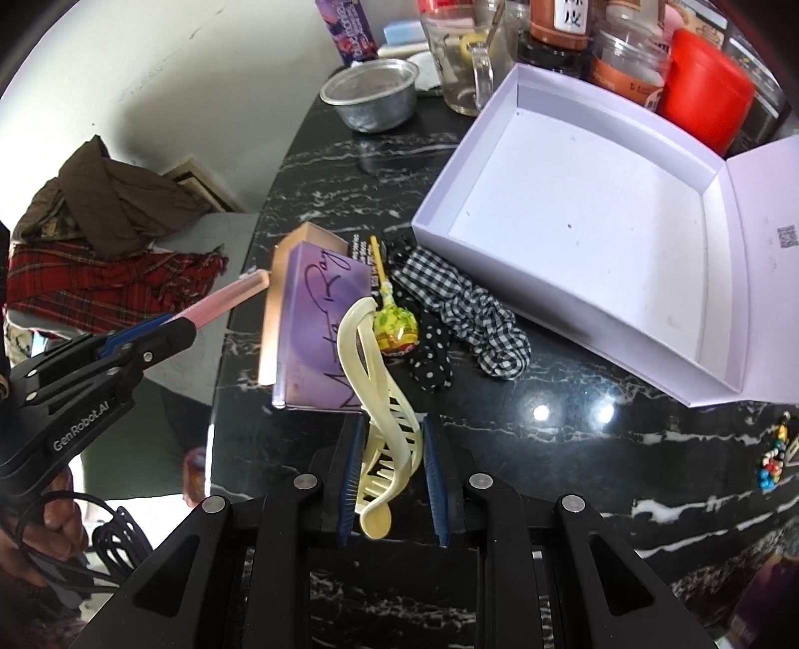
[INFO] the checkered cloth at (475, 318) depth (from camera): 16.4 cm
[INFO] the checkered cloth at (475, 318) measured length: 8.9 cm
